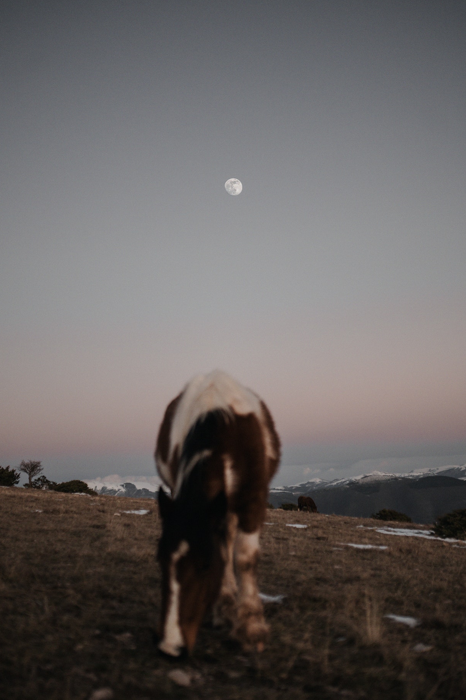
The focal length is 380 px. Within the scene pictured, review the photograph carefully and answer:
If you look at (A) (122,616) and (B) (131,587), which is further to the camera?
(B) (131,587)

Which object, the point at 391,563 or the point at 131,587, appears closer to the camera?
the point at 131,587

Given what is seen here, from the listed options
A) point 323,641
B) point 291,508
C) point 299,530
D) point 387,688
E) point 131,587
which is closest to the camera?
point 387,688

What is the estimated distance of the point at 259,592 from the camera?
5.39 metres

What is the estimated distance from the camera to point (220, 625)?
13.8ft

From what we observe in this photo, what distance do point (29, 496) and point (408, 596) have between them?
15.0 metres

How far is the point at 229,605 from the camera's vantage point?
4322 mm

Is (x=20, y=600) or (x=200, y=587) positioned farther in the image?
(x=20, y=600)

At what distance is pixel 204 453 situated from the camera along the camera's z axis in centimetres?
373

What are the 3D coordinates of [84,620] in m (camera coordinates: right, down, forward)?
(-1.53, 2.81, 3.93)

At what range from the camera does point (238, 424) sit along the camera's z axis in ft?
13.4

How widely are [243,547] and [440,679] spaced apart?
1.96 metres

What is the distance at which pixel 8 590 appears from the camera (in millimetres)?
4492

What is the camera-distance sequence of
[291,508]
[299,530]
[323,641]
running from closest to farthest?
[323,641] → [299,530] → [291,508]

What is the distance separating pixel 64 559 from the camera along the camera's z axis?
247 inches

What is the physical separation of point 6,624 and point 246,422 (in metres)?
2.99

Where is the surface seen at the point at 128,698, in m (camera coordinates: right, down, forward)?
(-0.73, 2.47, 2.68)

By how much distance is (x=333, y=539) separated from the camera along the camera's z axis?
1097cm

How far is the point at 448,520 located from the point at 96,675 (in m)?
17.2

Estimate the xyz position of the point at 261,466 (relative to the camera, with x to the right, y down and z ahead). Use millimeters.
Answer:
(303, 1263, 4055)

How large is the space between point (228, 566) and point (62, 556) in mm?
3536

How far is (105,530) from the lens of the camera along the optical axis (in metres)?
9.32

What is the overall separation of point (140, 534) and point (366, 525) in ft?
36.3
